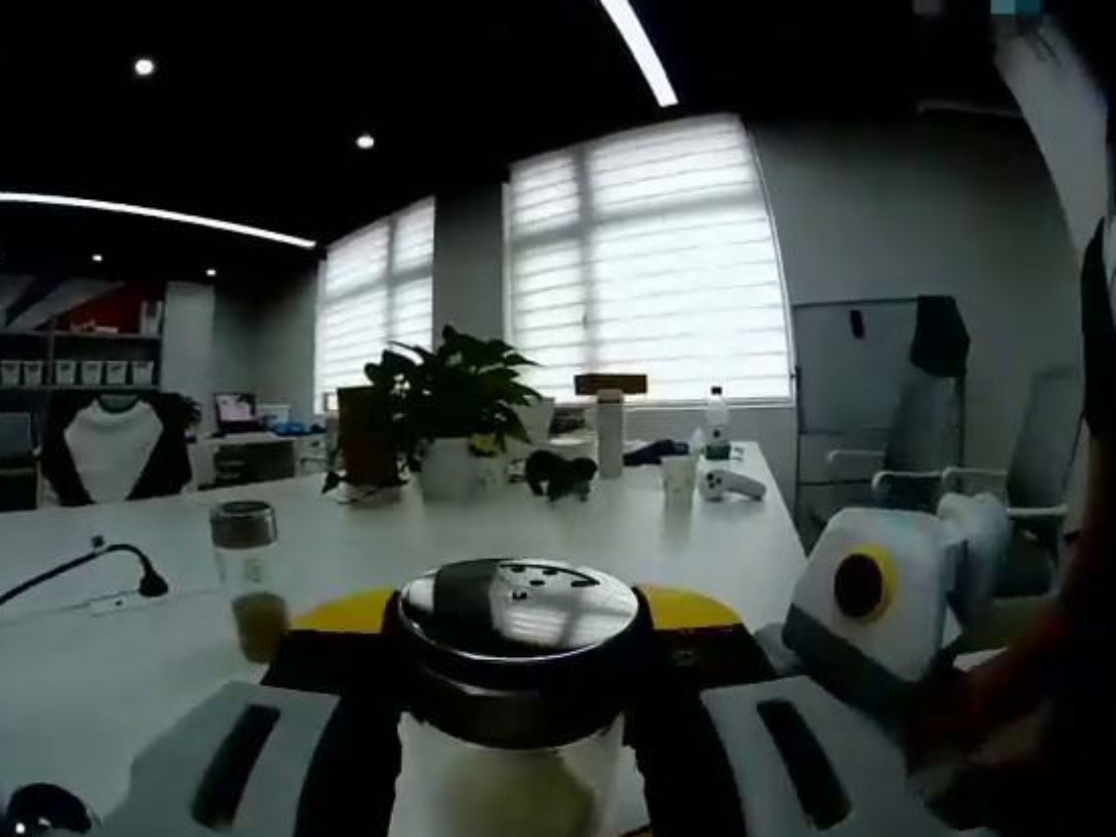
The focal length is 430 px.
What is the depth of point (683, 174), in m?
2.11
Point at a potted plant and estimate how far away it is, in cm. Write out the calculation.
Position in the image: (451, 398)
Endpoints: (390, 434), (521, 385)
Apparent size = sqrt((521 - 390)**2 + (434 - 385)**2) = 140 px
Physical size ~ 29.4 cm
Distance from the camera = focal length * physical size / apparent size = 430 * 29.4 / 140 = 90.3 cm
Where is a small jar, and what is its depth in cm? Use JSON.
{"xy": [245, 525], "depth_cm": 24.7}
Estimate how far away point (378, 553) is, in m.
0.52
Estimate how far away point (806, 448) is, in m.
1.57
